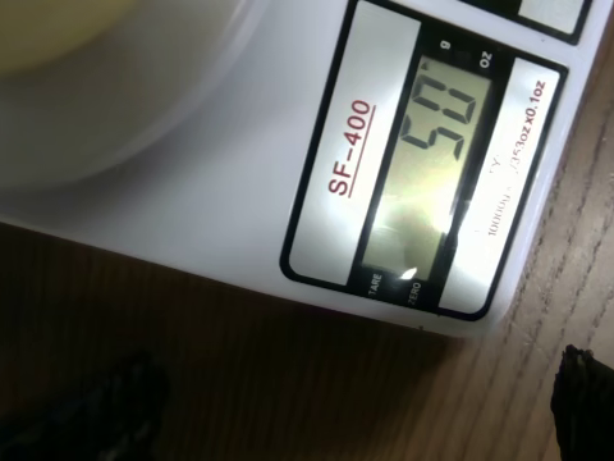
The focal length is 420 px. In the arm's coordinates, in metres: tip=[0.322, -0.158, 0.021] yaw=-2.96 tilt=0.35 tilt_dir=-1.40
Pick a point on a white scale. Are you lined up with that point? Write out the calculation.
White scale: at (340, 192)
Where the gripper would land: (360, 332)
Offset right in the picture ~ -0.005 m
Offset up in the picture ~ 0.042 m
Picture right, in the arm's axes = (cos(yaw), sin(yaw)) = (cos(-2.96), sin(-2.96)) = (-0.984, -0.181)
Picture up, in the arm's axes = (-sin(yaw), cos(yaw)) = (0.181, -0.984)
Move = offset right * picture right + offset up * picture up = -0.005 * (-0.984, -0.181) + 0.042 * (0.181, -0.984) = (0.013, -0.040) m
New position = tip + move = (0.322, -0.158) + (0.013, -0.040) = (0.335, -0.198) m
Length of the move = sqrt(0.013**2 + (-0.040)**2) = 0.042 m
Lined up (within 0.02 m)? 0.042 >= 0.02, so no
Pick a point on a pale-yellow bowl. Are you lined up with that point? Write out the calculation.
Pale-yellow bowl: at (13, 33)
Where the gripper would land: (360, 332)
Offset right in the picture ~ -0.062 m
Offset up in the picture ~ 0.070 m
Picture right, in the arm's axes = (cos(yaw), sin(yaw)) = (cos(-2.96), sin(-2.96)) = (-0.984, -0.181)
Picture up, in the arm's axes = (-sin(yaw), cos(yaw)) = (0.181, -0.984)
Move = offset right * picture right + offset up * picture up = -0.062 * (-0.984, -0.181) + 0.070 * (0.181, -0.984) = (0.074, -0.058) m
New position = tip + move = (0.322, -0.158) + (0.074, -0.058) = (0.396, -0.216) m
Length of the move = sqrt(0.074**2 + (-0.058)**2) = 0.094 m
Lined up (within 0.02 m)? 0.094 >= 0.02, so no
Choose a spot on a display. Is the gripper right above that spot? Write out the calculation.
Display: at (448, 94)
Where the gripper would land: (360, 332)
Offset right in the picture ~ 0.021 m
Offset up in the picture ~ 0.065 m
Picture right, in the arm's axes = (cos(yaw), sin(yaw)) = (cos(-2.96), sin(-2.96)) = (-0.984, -0.181)
Picture up, in the arm's axes = (-sin(yaw), cos(yaw)) = (0.181, -0.984)
Move = offset right * picture right + offset up * picture up = 0.021 * (-0.984, -0.181) + 0.065 * (0.181, -0.984) = (-0.009, -0.068) m
New position = tip + move = (0.322, -0.158) + (-0.009, -0.068) = (0.313, -0.226) m
Length of the move = sqrt((-0.009)**2 + (-0.068)**2) = 0.069 m
Lined up (within 0.02 m)? 0.069 >= 0.02, so no
